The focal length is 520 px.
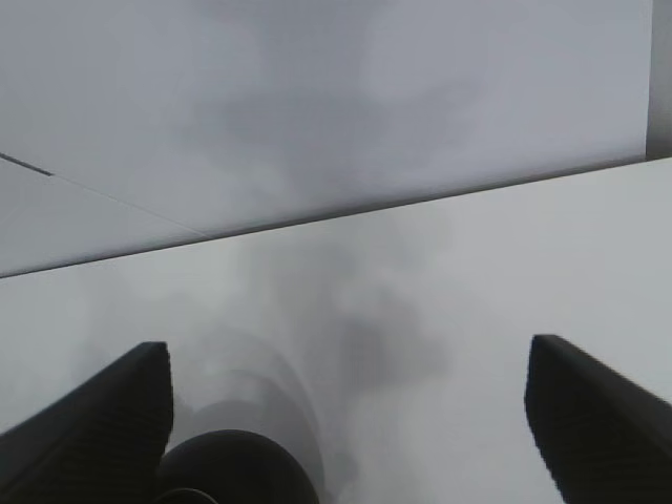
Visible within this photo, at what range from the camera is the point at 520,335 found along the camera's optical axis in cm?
36.4

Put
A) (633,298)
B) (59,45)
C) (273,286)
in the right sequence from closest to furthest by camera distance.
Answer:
(59,45) < (633,298) < (273,286)

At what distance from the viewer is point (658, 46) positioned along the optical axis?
13.03 inches

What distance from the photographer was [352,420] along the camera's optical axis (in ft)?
1.21

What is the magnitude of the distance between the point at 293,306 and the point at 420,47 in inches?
8.47

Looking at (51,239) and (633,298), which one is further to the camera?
(51,239)

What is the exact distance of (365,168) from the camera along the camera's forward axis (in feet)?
1.38

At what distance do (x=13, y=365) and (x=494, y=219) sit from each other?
0.43m

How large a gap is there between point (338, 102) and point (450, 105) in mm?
78

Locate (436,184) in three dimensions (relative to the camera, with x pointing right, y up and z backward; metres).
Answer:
(0.085, 0.042, -0.446)

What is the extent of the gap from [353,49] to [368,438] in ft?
0.83

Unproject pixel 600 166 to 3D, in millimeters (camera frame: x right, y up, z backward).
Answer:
(216, 56, -435)

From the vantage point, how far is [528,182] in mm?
448

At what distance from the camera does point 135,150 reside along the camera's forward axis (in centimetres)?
38.3

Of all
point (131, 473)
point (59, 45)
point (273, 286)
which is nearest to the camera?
point (131, 473)

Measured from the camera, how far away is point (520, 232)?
397 millimetres

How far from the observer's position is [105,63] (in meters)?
0.31

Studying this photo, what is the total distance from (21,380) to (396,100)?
0.40 meters

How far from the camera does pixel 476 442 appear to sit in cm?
34.3

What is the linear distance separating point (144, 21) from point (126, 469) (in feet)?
0.90

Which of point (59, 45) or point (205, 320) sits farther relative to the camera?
point (205, 320)

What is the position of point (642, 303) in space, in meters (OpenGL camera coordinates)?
(0.202, -0.046, -0.350)

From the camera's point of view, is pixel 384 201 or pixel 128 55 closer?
pixel 128 55
